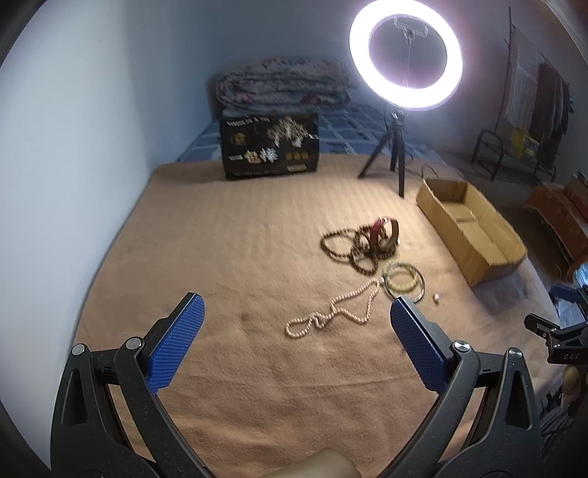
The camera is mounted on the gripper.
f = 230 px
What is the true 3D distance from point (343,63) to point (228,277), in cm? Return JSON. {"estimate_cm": 120.0}
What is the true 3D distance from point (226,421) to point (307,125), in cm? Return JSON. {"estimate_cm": 57.7}
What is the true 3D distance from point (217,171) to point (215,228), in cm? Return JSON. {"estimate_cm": 23.0}
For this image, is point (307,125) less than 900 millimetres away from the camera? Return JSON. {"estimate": true}
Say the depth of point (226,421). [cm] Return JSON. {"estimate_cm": 18.0}
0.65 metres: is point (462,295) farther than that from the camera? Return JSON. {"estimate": false}
